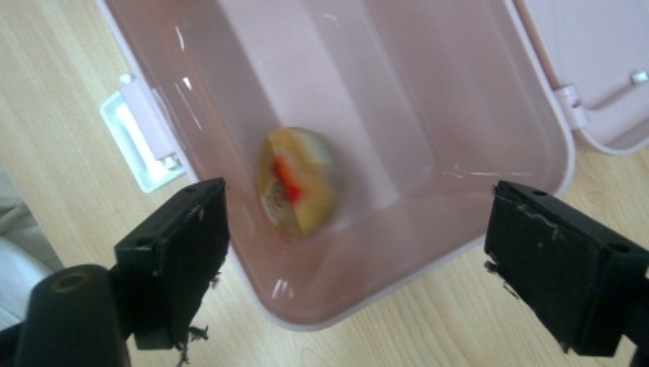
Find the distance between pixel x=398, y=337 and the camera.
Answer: roughly 27.7 centimetres
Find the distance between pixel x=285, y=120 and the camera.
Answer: roughly 25.9 centimetres
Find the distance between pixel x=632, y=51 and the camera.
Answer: roughly 18.9 centimetres
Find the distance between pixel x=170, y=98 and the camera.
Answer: roughly 14.6 centimetres
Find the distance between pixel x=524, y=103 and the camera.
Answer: roughly 15.8 centimetres
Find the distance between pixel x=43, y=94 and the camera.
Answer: roughly 24.4 centimetres
